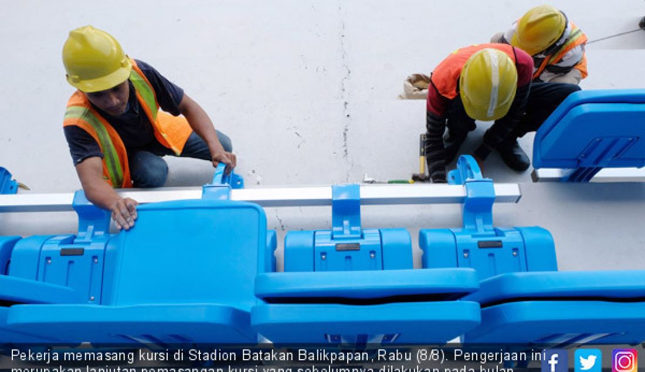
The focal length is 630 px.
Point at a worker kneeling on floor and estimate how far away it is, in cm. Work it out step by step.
Position in the image: (128, 122)
Edges: (70, 31), (167, 177)
Size in pixels = √((167 - 70)² + (177 - 31)²) = 175 px
Actual size ≈ 56.4 cm
Distance = focal length × actual size / size in pixels = 630 × 56.4 / 175 = 203.0 cm
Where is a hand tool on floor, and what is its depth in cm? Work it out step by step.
Position in the image: (388, 181)
Edges: (363, 179), (413, 182)
Size in pixels = √((413 - 363)² + (182 - 179)²) = 50 px
Actual size ≈ 19.0 cm
Distance = focal length × actual size / size in pixels = 630 × 19.0 / 50 = 239.4 cm
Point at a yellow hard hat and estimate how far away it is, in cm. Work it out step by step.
Position in the image: (488, 84)
Edges: (483, 121), (494, 48)
Size in pixels = √((494 - 483)² + (121 - 48)²) = 74 px
Actual size ≈ 24.1 cm
Distance = focal length × actual size / size in pixels = 630 × 24.1 / 74 = 205.2 cm
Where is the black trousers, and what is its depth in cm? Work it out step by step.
Position in the image: (528, 120)
Edges: (447, 127), (579, 89)
Size in pixels = √((579 - 447)² + (127 - 89)²) = 137 px
Actual size ≈ 50.4 cm
Distance = focal length × actual size / size in pixels = 630 × 50.4 / 137 = 231.8 cm
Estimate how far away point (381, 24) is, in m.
3.02
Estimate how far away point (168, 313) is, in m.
1.40
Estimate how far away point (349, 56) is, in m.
2.89
